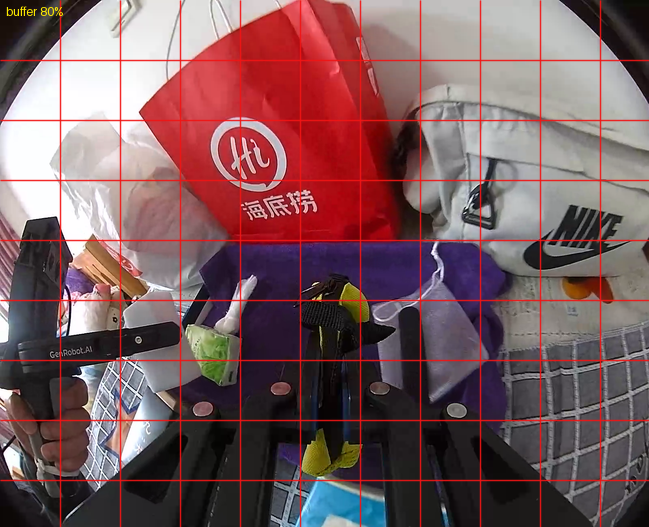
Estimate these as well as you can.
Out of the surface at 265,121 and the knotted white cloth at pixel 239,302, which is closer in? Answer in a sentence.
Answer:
The surface at 265,121 is closer to the camera.
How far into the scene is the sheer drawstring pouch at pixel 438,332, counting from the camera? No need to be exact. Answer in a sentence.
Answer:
Its depth is about 8 inches.
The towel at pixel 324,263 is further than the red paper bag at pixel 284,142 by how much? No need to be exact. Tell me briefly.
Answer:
Close to 4 inches.
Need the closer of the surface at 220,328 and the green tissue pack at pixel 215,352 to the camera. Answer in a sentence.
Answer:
The nearer one is the green tissue pack at pixel 215,352.
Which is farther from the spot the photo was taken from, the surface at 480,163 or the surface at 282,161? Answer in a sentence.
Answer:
It's the surface at 282,161.
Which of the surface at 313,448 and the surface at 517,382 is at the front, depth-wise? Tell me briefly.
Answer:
Closer: the surface at 313,448
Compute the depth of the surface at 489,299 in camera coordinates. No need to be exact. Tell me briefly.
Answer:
Around 7 inches.
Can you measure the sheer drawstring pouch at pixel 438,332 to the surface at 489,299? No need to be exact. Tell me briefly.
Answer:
Close to 2 inches.
